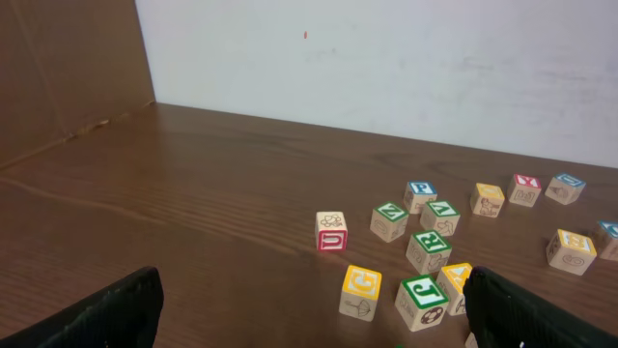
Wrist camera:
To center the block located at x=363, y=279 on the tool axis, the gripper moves 1.8 inches to the right and 5.0 inches down.
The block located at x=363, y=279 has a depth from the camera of 10.6 inches.
